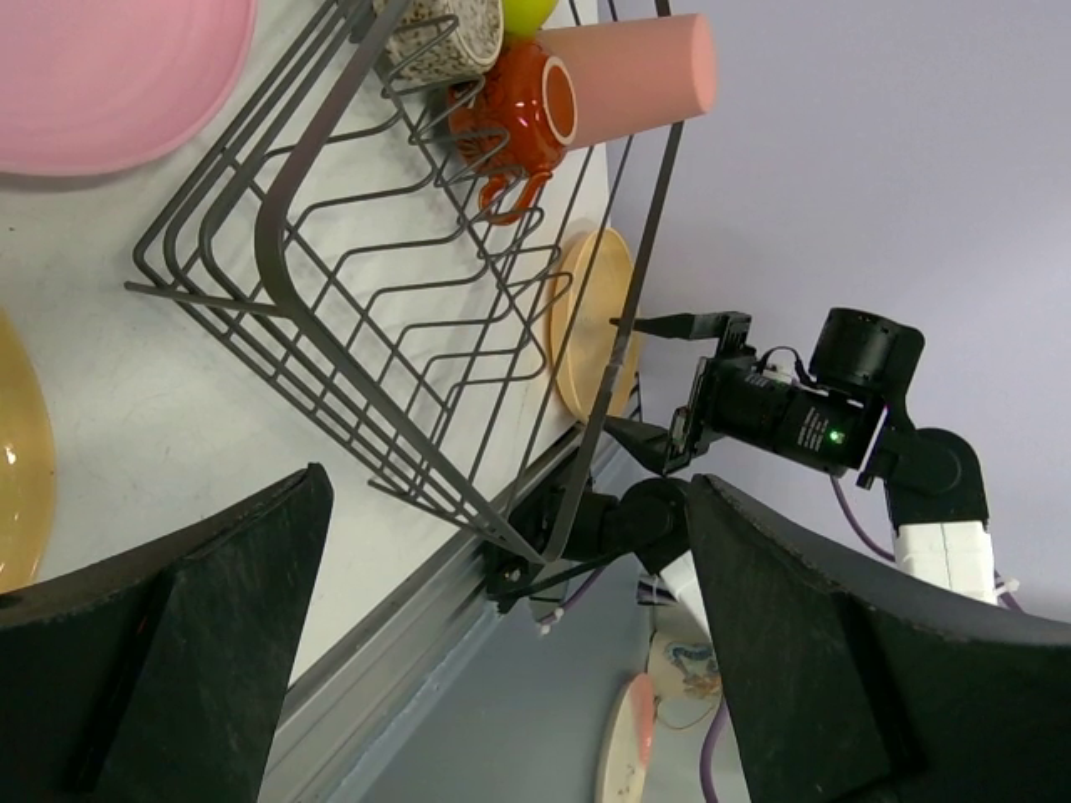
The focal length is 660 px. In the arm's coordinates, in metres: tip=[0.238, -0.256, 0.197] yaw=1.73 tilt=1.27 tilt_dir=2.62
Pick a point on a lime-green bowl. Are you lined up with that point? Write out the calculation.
Lime-green bowl: pixel (522, 25)
Where the gripper would land if lowered straight down: (61, 441)
Offset right in the picture ≈ 0.235 m
Offset up in the picture ≈ 0.241 m
Picture right, in the arm's axes = (cos(yaw), sin(yaw)) = (cos(1.73), sin(1.73)) = (-0.159, 0.987)
Picture up, in the arm's axes = (-sin(yaw), cos(yaw)) = (-0.987, -0.159)
Move = offset right × picture right + offset up × picture up = 0.235 × (-0.159, 0.987) + 0.241 × (-0.987, -0.159) = (-0.275, 0.194) m
Goal = tip + move = (0.238, -0.256) + (-0.275, 0.194) = (-0.037, -0.062) m
Distance to move = √((-0.275)² + 0.194²) = 0.337 m
Lined up (within 0.02 m)? 0.337 ≥ 0.02, so no
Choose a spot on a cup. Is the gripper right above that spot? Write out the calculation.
Cup: pixel (514, 129)
Where the gripper would land if lowered straight down: (61, 441)
Offset right in the picture ≈ 0.211 m
Offset up in the picture ≈ 0.168 m
Picture right, in the arm's axes = (cos(yaw), sin(yaw)) = (cos(1.73), sin(1.73)) = (-0.159, 0.987)
Picture up, in the arm's axes = (-sin(yaw), cos(yaw)) = (-0.987, -0.159)
Move = offset right × picture right + offset up × picture up = 0.211 × (-0.159, 0.987) + 0.168 × (-0.987, -0.159) = (-0.199, 0.182) m
Goal = tip + move = (0.238, -0.256) + (-0.199, 0.182) = (0.039, -0.074) m
Distance to move = √((-0.199)² + 0.182²) = 0.270 m
Lined up (within 0.02 m)? 0.270 ≥ 0.02, so no
